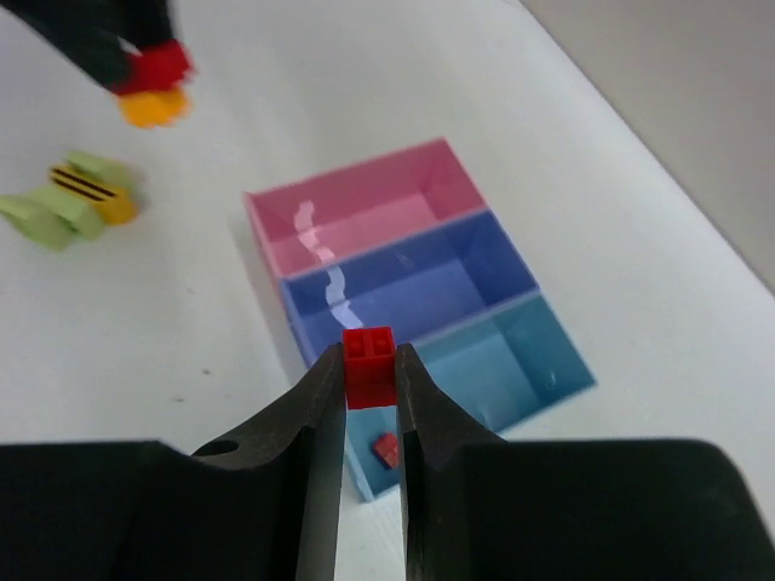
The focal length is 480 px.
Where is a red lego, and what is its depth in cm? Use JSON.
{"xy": [369, 350], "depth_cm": 13.9}
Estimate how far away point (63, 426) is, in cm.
32.8
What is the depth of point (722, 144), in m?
0.433
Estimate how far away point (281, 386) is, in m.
0.357
